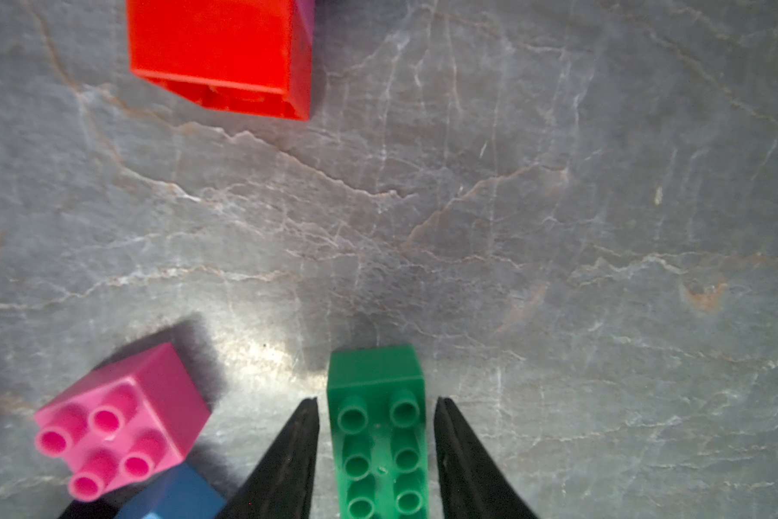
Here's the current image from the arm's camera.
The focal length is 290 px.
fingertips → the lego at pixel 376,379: 1.4 cm
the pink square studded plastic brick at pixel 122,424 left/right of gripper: Left
